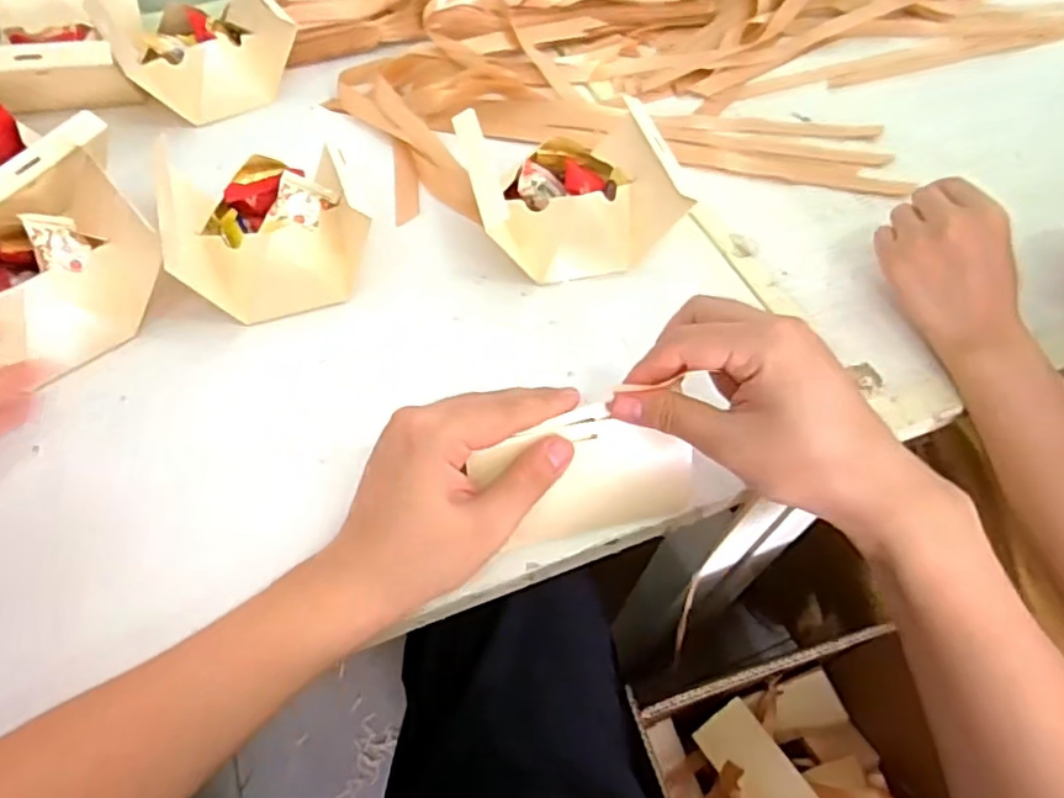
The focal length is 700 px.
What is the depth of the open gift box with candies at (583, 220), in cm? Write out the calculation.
Endpoints: (475, 200), (694, 200)
Physical size ≈ 16.7 cm
Size in pixels = 694 − 475 = 219 px
Distance from the camera = focal length × physical size / size in pixels = 700 × 16.7 / 219 = 53.4 cm
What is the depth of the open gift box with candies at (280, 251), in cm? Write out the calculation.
Endpoints: (158, 230), (369, 230)
Physical size ≈ 15.2 cm
Size in pixels = 369 − 158 = 211 px
Distance from the camera = focal length × physical size / size in pixels = 700 × 15.2 / 211 = 50.4 cm
